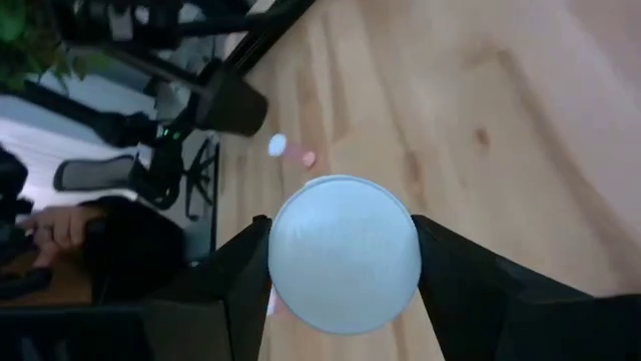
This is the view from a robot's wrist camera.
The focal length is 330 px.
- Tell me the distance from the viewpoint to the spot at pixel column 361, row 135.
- 14.9 inches.
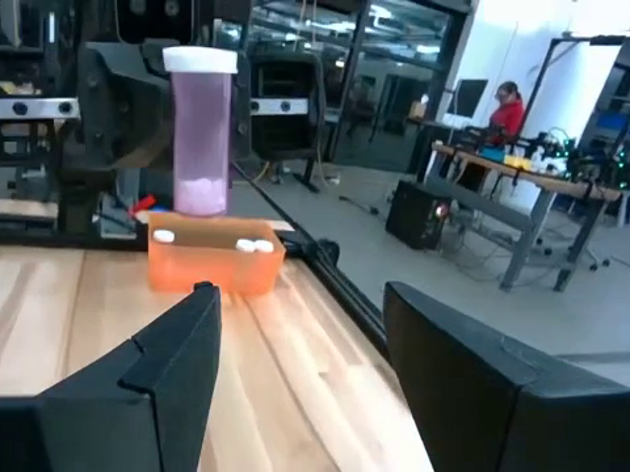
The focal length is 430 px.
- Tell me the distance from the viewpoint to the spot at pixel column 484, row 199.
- 132.3 inches.
